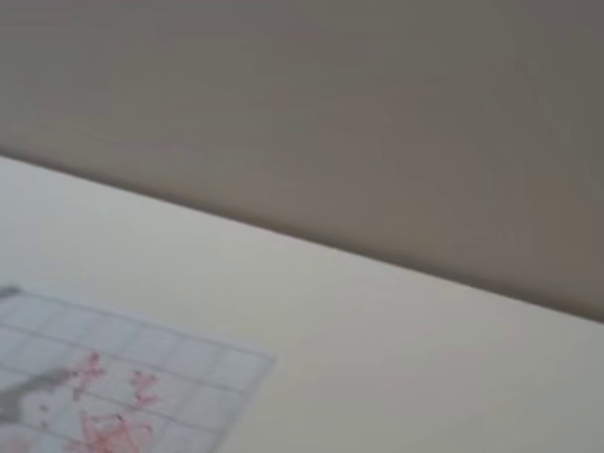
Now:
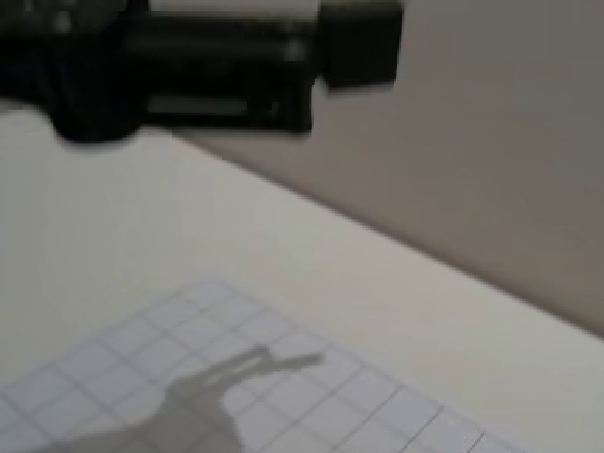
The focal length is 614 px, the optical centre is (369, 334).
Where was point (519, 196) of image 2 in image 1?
[192, 124]
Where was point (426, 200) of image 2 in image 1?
[120, 143]
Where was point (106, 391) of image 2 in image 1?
out of view
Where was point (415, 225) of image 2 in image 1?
[119, 169]
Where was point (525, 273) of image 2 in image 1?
[220, 195]
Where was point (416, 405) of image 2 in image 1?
[116, 315]
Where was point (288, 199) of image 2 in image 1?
out of view
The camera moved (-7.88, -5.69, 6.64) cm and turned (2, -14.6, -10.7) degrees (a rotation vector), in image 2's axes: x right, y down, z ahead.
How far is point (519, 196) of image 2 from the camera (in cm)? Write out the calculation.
Match in image 1: (192, 124)
Lens distortion: small
Corrected for the turn = (192, 124) rotated by (-2, 14.6, 10.7) degrees = (391, 140)
Shift in x = 391 − 519 = -128 px
Pixels from centre = 391 − 369 = 22 px
Depth = (focal length × move right − pixels from centre × move ahead) ÷ shift = (614 × (-7.88) − 22 × 6.64) ÷ (-128) = (-4838.32 − 146.08) ÷ (-128) = -4984.4 ÷ (-128) = 38.9 cm
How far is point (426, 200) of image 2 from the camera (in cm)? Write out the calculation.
Match in image 1: (120, 143)
Lens distortion: small
Corrected for the turn = (120, 143) rotated by (-2, 14.6, 10.7) degrees = (323, 151)
Shift in x = 323 − 426 = -103 px
Pixels from centre = 323 − 369 = -46 px
Depth = (focal length × move right − pixels from centre × move ahead) ÷ shift = (614 × (-7.88) − (-46) × 6.64) ÷ (-103) = (-4838.32 − (-305.44)) ÷ (-103) = -4532.88 ÷ (-103) = 44.0 cm
